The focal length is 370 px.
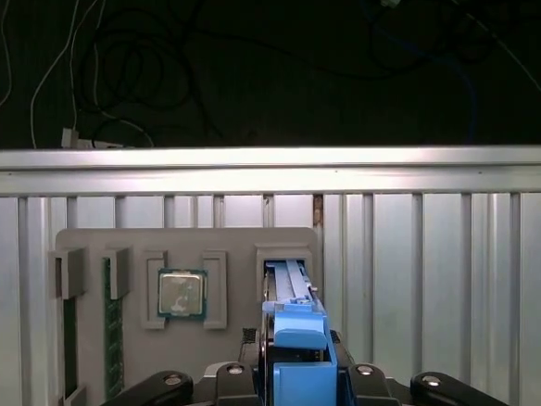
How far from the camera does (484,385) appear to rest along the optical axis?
29.9cm

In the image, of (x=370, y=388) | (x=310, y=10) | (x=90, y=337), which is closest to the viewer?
(x=370, y=388)

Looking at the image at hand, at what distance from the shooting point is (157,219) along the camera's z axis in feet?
0.97

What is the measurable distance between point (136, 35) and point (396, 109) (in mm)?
840

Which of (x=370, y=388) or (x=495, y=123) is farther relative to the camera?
(x=495, y=123)

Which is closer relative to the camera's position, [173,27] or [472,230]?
[472,230]

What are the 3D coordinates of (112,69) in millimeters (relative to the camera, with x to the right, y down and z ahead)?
(-493, -418, 1134)

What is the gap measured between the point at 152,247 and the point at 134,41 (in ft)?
3.47

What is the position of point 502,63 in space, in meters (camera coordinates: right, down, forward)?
(0.725, -0.436, 1.133)

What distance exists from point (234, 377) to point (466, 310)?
26.2cm

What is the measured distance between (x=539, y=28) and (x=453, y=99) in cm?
34.3

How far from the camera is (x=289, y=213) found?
29.6cm

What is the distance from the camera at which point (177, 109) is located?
113.6cm

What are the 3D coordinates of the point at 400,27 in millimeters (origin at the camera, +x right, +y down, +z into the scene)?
(404, -545, 1129)

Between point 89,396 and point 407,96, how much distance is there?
1133 millimetres

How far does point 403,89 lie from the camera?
1137 millimetres

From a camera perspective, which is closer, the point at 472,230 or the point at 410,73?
the point at 472,230

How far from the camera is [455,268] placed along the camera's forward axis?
11.69 inches

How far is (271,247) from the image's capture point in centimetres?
27.5

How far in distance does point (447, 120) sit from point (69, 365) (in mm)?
1181

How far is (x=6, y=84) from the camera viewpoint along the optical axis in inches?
44.83

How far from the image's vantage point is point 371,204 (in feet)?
0.97

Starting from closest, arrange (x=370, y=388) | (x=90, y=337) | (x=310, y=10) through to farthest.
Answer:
(x=370, y=388)
(x=90, y=337)
(x=310, y=10)
